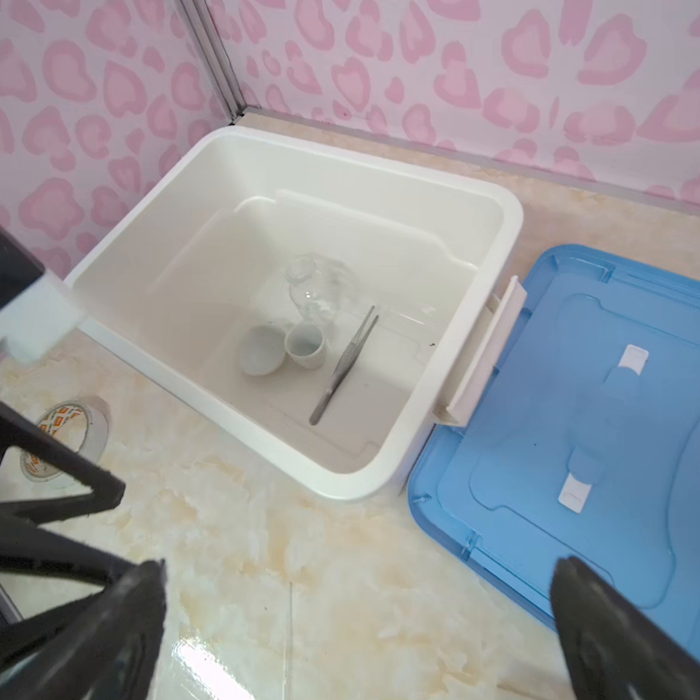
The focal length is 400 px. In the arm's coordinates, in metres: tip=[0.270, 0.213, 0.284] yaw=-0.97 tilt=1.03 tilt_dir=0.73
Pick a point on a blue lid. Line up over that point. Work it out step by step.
Blue lid: pixel (625, 452)
Spot straight below the gripper: (425, 601)
Offset right in the picture ≈ 0.182 m
Offset up in the picture ≈ 0.101 m
Picture right, in the arm's axes = (cos(yaw), sin(yaw)) = (cos(-0.97), sin(-0.97)) = (0.565, -0.825)
Picture up, in the arm's axes = (-sin(yaw), cos(yaw)) = (0.825, 0.565)
Move = offset right × picture right + offset up × picture up = 0.182 × (0.565, -0.825) + 0.101 × (0.825, 0.565) = (0.186, -0.093) m
Target = tip + move = (0.270, 0.213) + (0.186, -0.093) = (0.456, 0.120) m
Length of the move = √(0.186² + (-0.093)²) = 0.208 m
Lined up before the move (within 0.02 m)? 0.208 ≥ 0.02, so no
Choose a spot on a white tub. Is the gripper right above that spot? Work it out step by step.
White tub: pixel (263, 197)
Spot straight below the gripper: (425, 601)
Offset right in the picture ≈ -0.135 m
Offset up in the picture ≈ 0.364 m
Picture right, in the arm's axes = (cos(yaw), sin(yaw)) = (cos(-0.97), sin(-0.97)) = (0.565, -0.825)
Picture up, in the arm's axes = (-sin(yaw), cos(yaw)) = (0.825, 0.565)
Move = offset right × picture right + offset up × picture up = -0.135 × (0.565, -0.825) + 0.364 × (0.825, 0.565) = (0.224, 0.317) m
Target = tip + move = (0.270, 0.213) + (0.224, 0.317) = (0.494, 0.530) m
Length of the move = √(0.224² + 0.317²) = 0.388 m
Lined up (within 0.02 m)? 0.388 ≥ 0.02, so no
